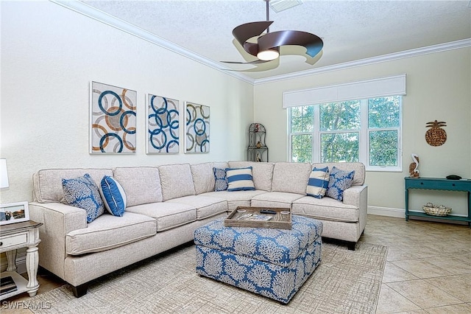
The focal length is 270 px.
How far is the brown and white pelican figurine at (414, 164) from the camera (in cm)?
430.5
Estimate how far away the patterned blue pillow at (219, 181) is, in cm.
426.6
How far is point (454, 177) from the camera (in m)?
3.979
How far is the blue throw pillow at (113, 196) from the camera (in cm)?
256.4
